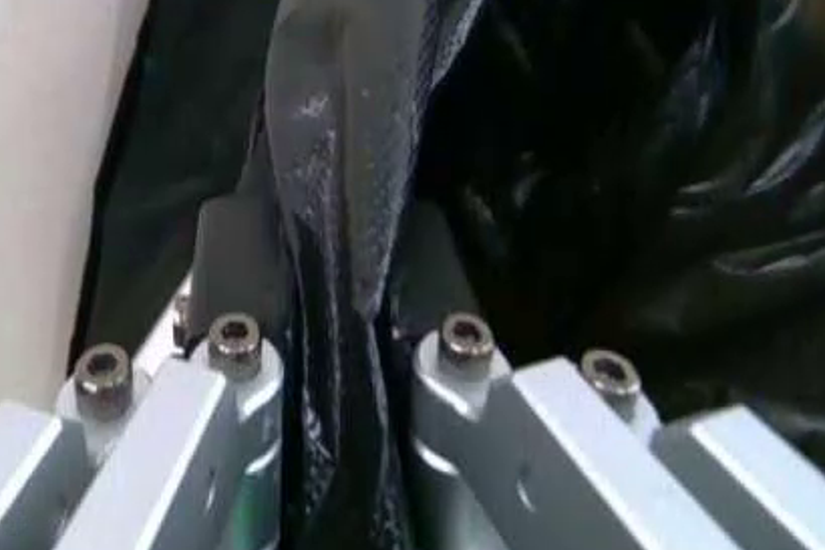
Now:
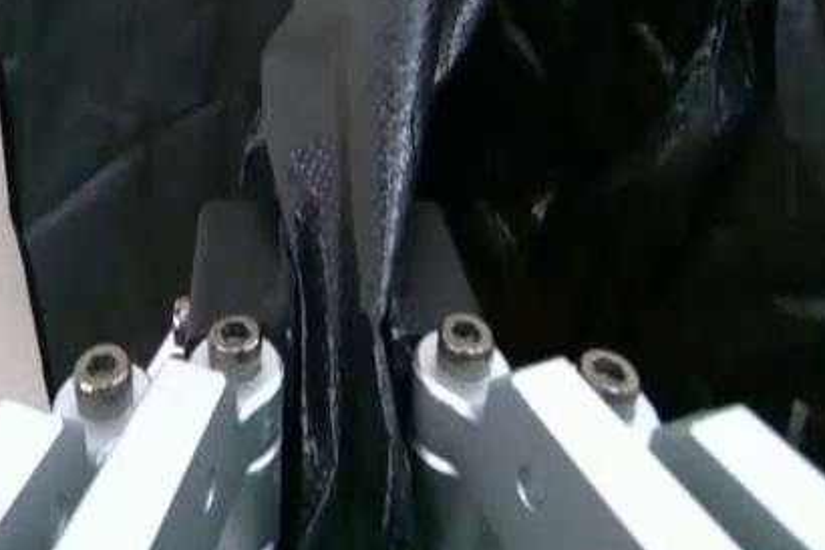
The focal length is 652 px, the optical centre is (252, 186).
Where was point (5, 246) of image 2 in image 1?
[64, 190]
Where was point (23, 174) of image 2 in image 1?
[125, 159]
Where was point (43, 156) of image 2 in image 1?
[146, 149]
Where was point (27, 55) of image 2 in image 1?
[167, 56]
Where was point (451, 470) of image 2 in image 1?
on the gripper
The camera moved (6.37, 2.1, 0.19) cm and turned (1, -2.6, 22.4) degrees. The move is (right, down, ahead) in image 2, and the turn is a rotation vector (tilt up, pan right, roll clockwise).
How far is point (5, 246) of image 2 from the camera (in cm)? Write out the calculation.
Match in image 1: (64, 190)
Lens distortion: small, but non-square pixels can throw off triangulation
Estimated depth ≈ 38.8 cm
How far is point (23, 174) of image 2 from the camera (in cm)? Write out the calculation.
Match in image 1: (125, 159)
Lens distortion: small
Without the rotation = (125, 159) rotated by (-1, 2.6, -22.4) degrees = (156, 215)
Disparity in x = 156 - 23 = 133 px
Pixels from centre = 156 - 252 = -96 px
Depth = (focal length * move right - pixels from centre * move ahead) / disparity = (652 * 6.37 - (-96) * 0.19) / 133 = (4153.24 - (-18.24)) / 133 = 4171.48 / 133 = 31.4 cm
